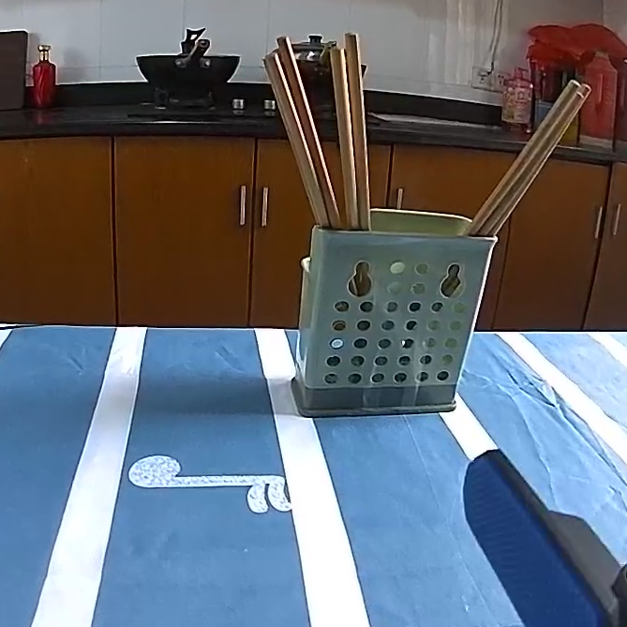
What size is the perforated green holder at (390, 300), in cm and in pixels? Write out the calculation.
Real span ≈ 15.7 cm
Edges: (384, 412), (404, 210)
Apparent span = √((404 - 384)² + (412 - 210)²) = 203 px
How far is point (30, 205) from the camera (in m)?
1.522
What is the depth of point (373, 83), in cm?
200.9
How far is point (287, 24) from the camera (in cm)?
191.9
